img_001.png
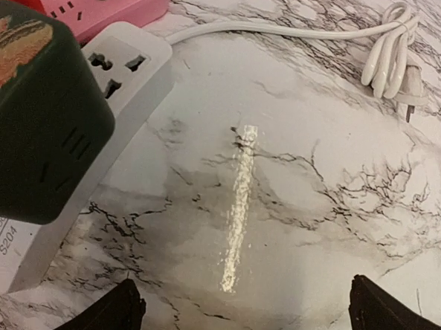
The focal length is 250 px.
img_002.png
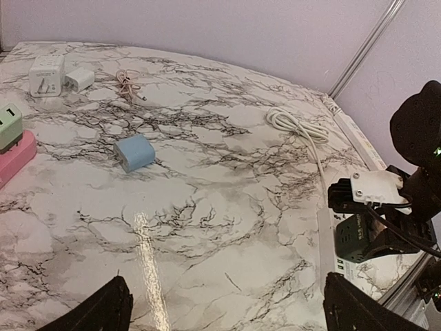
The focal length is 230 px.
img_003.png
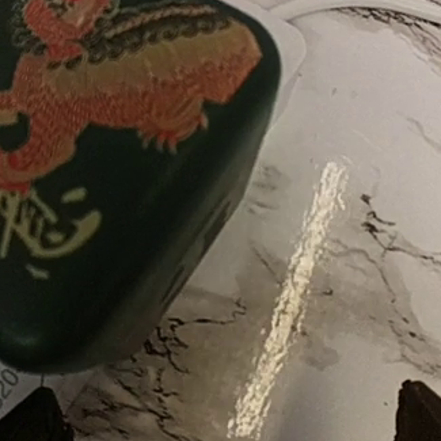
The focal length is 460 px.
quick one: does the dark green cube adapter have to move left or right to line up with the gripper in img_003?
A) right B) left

A) right

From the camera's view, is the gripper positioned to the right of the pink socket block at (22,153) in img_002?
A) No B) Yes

B) Yes

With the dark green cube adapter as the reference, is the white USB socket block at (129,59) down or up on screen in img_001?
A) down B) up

B) up

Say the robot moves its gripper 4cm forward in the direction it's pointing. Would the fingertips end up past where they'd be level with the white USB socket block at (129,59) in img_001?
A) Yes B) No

B) No

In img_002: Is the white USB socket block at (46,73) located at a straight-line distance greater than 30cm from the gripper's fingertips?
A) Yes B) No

A) Yes

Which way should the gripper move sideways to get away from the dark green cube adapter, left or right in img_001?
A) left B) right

B) right

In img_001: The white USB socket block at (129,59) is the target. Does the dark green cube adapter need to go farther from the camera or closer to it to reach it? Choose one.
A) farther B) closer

A) farther

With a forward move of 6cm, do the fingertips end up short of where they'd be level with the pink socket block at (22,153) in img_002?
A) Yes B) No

A) Yes

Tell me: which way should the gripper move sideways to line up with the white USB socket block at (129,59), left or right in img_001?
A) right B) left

B) left

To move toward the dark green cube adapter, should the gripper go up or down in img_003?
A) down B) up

B) up

